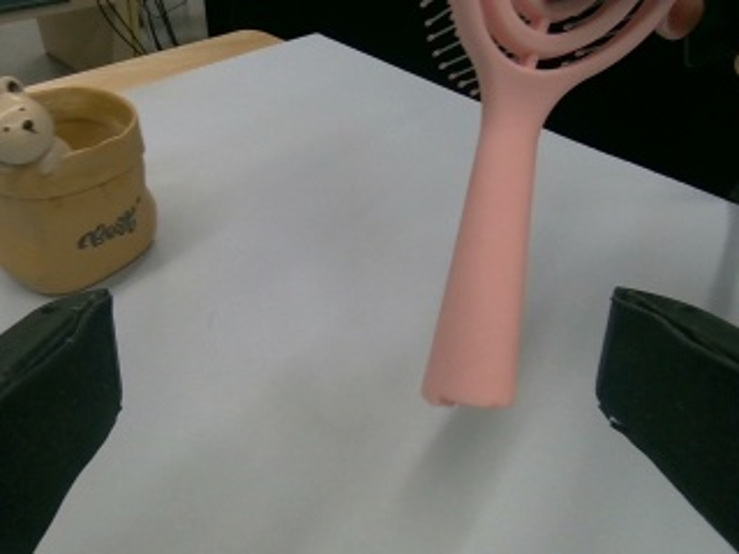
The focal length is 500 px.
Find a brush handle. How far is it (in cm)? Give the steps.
Location: (469, 377)
Edge pixels: (467, 402), (500, 104)
Size in the image = sqrt((500 - 467)**2 + (402 - 104)**2) = 300 px
Actual size ~ 9.6 cm
Depth = focal length * actual size / size in the image = 500 * 9.6 / 300 = 16.0 cm
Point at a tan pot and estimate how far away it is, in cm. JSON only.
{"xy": [72, 215], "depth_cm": 23.0}
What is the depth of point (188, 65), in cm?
51.6
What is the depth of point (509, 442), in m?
0.22
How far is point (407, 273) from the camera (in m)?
0.30
